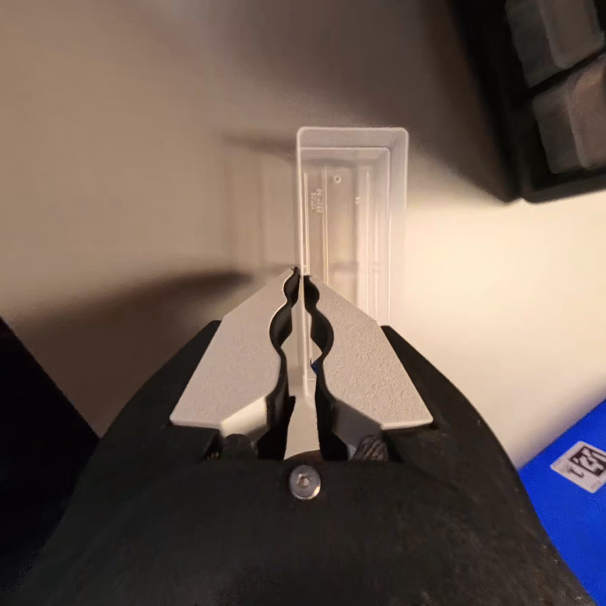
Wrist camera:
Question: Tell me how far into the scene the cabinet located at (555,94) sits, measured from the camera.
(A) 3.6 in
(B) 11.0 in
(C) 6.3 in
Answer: (C)

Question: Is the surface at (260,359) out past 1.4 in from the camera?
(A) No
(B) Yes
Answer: (B)

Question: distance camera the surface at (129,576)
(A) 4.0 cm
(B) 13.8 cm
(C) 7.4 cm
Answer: (A)

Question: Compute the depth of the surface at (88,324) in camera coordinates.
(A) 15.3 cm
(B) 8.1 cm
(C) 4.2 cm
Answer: (A)

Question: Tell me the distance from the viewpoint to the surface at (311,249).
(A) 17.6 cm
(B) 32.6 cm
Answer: (A)

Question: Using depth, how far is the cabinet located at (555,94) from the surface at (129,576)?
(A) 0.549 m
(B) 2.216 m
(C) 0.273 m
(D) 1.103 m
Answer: (C)

